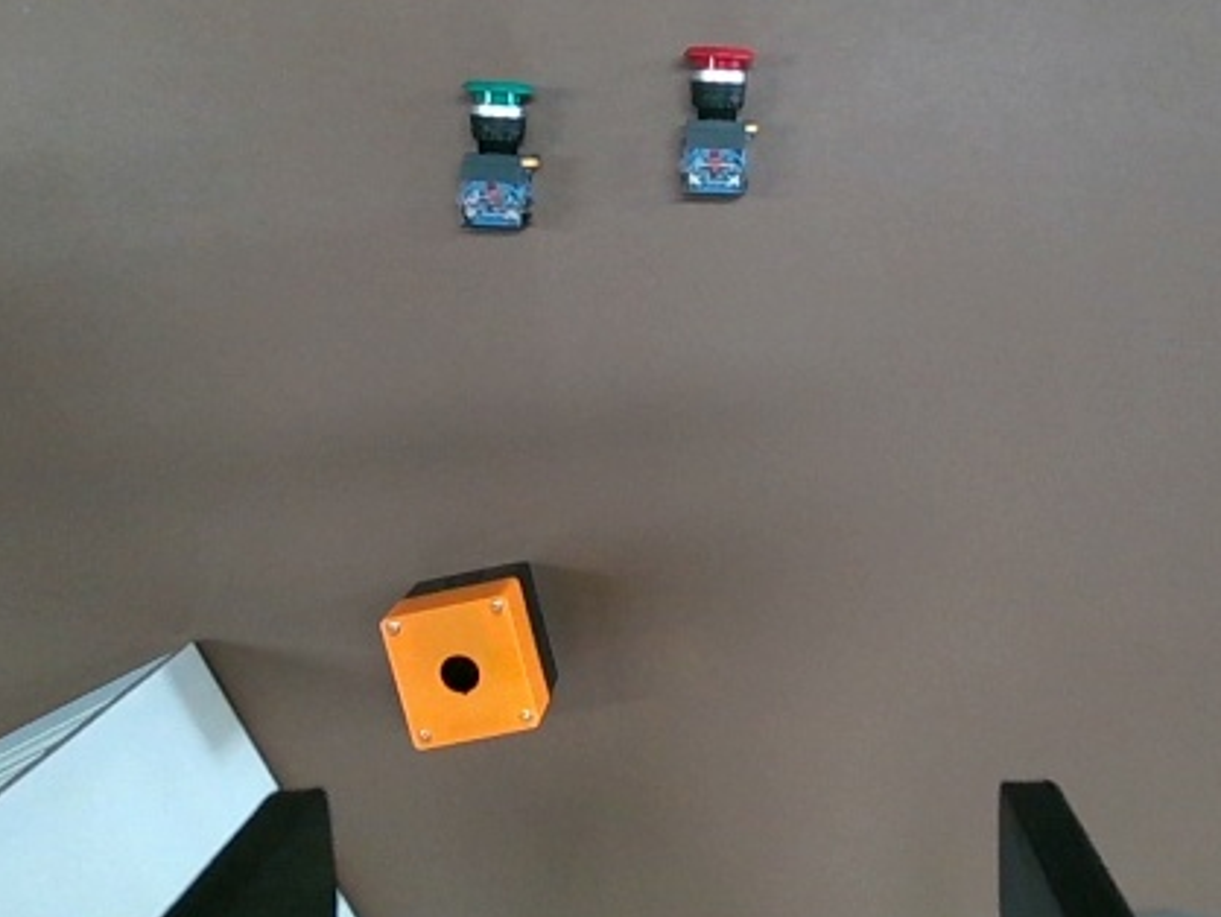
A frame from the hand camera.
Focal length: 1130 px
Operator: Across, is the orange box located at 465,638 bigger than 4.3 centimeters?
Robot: yes
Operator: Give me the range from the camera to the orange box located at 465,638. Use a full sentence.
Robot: The estimated depth of the orange box located at 465,638 from the camera is 61.7 centimeters.
